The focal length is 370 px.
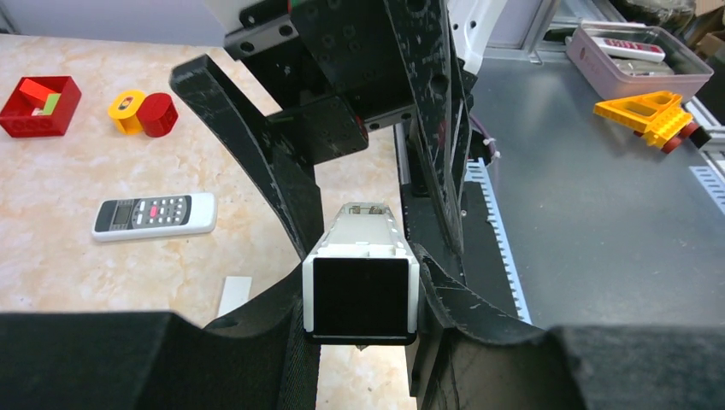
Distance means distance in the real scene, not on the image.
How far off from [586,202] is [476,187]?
164 mm

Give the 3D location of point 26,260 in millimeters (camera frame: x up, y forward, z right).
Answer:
(-61, 405, -380)

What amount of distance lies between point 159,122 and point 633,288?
66.1cm

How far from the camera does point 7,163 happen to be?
18.93 inches

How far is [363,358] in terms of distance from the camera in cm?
37.5

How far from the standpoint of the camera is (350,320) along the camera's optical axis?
0.093 metres

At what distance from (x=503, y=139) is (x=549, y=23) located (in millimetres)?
318

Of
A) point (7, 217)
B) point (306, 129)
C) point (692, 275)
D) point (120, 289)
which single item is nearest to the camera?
point (306, 129)

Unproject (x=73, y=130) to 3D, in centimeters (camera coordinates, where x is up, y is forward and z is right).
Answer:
(10.8, 52.7, -42.5)

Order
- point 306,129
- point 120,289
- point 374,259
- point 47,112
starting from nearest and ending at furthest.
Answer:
point 374,259, point 306,129, point 120,289, point 47,112

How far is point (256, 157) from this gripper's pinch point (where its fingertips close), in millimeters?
74

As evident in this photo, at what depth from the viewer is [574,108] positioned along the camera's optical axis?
0.661 m

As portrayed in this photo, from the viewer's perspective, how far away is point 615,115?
0.611 m

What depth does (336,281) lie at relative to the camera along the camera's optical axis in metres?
0.093

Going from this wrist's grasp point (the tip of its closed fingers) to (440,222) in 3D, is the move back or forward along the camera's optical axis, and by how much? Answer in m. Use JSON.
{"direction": "forward", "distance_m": 0.024}

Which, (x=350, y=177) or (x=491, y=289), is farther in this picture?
(x=350, y=177)

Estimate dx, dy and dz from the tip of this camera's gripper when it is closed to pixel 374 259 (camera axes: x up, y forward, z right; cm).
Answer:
(0.6, -5.7, 0.2)

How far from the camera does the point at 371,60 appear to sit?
0.561 ft

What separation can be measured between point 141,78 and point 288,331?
688 millimetres

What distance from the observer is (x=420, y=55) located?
0.145m

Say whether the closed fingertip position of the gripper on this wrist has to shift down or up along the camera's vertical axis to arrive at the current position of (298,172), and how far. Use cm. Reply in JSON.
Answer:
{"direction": "up", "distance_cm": 3.8}

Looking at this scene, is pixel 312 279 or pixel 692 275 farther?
pixel 692 275

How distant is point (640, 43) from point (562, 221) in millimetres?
552

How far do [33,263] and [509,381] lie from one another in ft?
1.724

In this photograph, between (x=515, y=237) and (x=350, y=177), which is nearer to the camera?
(x=515, y=237)

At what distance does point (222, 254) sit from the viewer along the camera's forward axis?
431mm

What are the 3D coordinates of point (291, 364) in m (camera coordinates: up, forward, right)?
(-0.032, 0.074, -0.016)
